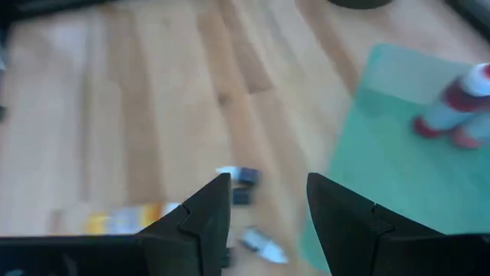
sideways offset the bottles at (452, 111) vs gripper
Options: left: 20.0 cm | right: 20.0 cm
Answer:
right: 20.0 cm
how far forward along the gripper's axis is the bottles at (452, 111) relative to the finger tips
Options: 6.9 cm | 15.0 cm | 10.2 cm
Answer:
15.0 cm
